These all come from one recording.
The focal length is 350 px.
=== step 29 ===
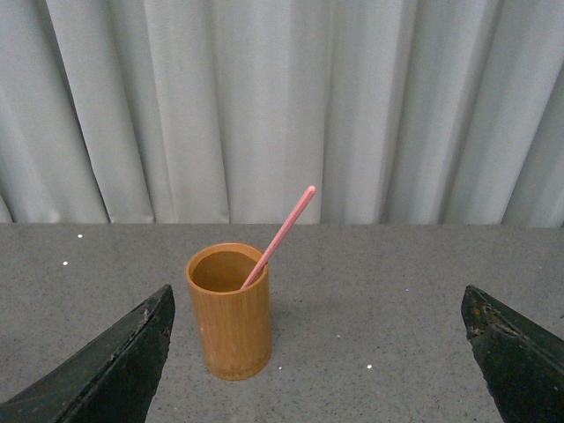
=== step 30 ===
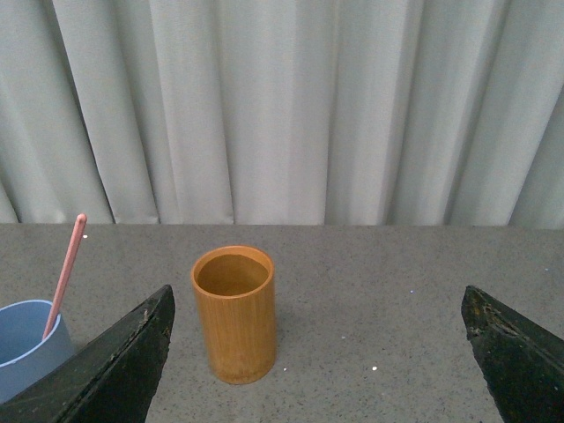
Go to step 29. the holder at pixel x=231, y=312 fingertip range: 24.2 cm
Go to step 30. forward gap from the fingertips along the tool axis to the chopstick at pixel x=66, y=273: 14.5 cm
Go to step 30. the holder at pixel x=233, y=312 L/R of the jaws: left
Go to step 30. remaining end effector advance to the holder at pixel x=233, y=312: 16.0 cm
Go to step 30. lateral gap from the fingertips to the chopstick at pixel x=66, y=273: left: 18.4 cm
